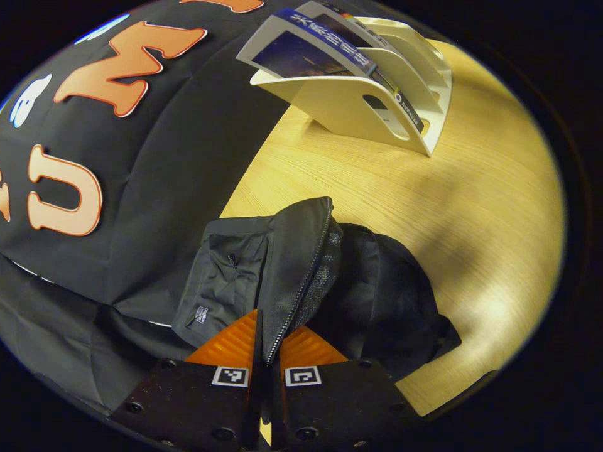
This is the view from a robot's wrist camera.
Please report the distance between the lens and the white bookshelf at (362, 113). (in cm)
I'd estimate 21.1 cm.
Please report the distance between the lens and point (180, 127). (in cm)
I'd estimate 40.0 cm.
Please report the distance between the lens and point (142, 164). (in cm)
I'd estimate 39.5 cm.
Please report the distance between the lens and point (222, 150). (in cm)
I'd estimate 52.1 cm.
